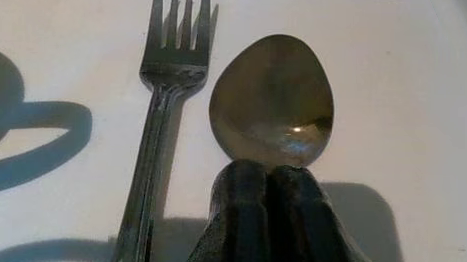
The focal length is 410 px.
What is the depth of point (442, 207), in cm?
12.1
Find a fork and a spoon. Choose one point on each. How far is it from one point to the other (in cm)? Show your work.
Fork: pixel (160, 115), depth ≈ 13.2 cm
Spoon: pixel (273, 99), depth ≈ 13.4 cm
Difference in the image plane ≈ 3.7 cm
Depth difference = 13.4 - 13.2 = 0.2 cm
Straight-line distance = sqrt(difference in the image plane^2 + depth difference^2) = sqrt(3.7^2 + 0.2^2) = 3.7 cm
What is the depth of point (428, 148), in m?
0.136
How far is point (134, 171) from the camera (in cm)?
11.6
